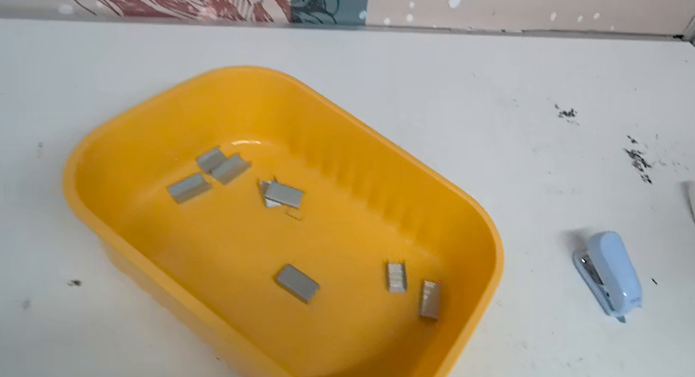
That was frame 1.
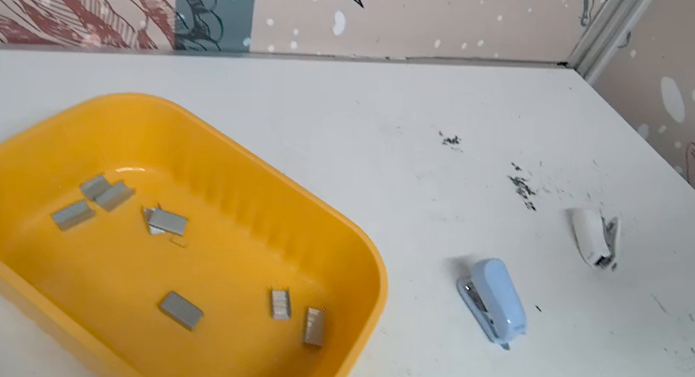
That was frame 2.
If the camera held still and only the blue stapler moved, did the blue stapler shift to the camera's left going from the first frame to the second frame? yes
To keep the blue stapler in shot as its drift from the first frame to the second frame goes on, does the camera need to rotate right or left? left
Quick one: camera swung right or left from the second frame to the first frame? left
